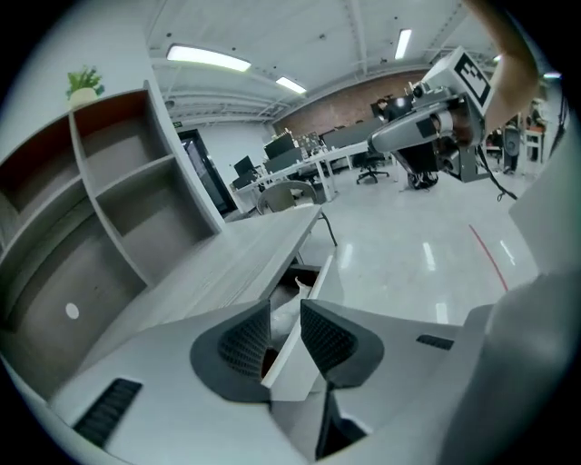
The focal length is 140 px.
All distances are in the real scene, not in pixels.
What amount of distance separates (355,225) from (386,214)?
15.55 inches

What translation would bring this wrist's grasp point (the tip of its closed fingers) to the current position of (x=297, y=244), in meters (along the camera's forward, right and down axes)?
(0.074, 0.002, -0.036)

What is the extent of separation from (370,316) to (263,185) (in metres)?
3.337

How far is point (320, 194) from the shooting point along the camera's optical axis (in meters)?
2.334

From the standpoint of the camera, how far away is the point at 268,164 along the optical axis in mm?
2495

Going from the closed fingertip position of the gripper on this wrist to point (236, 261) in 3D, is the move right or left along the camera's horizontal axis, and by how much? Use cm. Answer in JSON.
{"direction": "left", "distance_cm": 9.3}

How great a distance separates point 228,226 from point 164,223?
0.226m

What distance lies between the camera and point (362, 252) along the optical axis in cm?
109.1

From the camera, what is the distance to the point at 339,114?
3590mm

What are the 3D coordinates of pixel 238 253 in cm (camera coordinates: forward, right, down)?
(22.9, -9.0, 3.8)

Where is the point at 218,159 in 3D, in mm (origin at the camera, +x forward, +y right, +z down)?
(3123, -1878, -1919)

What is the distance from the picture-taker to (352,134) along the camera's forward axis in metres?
1.550

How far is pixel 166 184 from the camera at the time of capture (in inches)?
14.49

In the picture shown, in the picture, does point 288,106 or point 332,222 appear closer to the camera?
point 332,222

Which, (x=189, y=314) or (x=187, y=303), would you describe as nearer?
(x=189, y=314)

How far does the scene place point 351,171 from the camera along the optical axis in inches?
153.83

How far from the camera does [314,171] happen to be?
9.904 ft

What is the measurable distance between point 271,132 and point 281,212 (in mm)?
5616

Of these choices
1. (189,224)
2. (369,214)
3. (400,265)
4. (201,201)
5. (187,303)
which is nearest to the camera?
(187,303)

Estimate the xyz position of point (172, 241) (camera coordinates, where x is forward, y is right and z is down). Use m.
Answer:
(0.386, -0.400, 0.030)

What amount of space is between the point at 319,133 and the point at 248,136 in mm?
2430

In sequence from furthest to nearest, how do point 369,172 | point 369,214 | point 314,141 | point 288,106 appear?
point 288,106 > point 369,172 > point 314,141 > point 369,214

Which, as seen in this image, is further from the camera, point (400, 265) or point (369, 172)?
point (369, 172)

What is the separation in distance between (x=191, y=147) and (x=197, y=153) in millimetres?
245

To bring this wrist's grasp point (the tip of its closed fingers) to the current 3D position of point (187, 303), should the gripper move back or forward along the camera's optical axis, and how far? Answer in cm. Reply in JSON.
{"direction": "forward", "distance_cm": 4.9}

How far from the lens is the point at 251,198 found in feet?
12.957

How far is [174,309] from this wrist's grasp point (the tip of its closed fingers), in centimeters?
20.2
